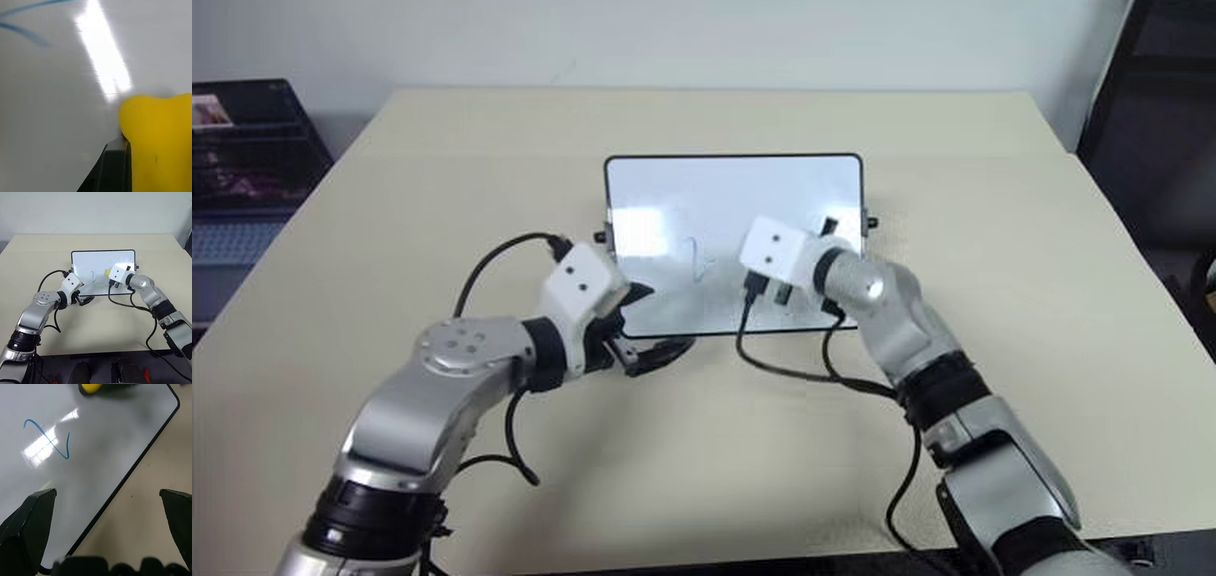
Question: What's the distance from my viewpoint to the yellow block eraser at (170, 181)?
Answer: 3.1 in

Question: The spot at pixel (167, 174) and the spot at pixel (119, 93): how much farther off is the second one?
Answer: 2.0 in

Question: Any idea how far the spot at pixel (77, 23) is from the yellow block eraser at (170, 181)?
Answer: 3.7 in

Question: Work out whether the spot at pixel (131, 137) or the spot at pixel (115, 18) is the more distant one.
Answer: the spot at pixel (115, 18)

Question: How far away does the spot at pixel (77, 23) sit from the point where this was shot?
Answer: 5.6 in

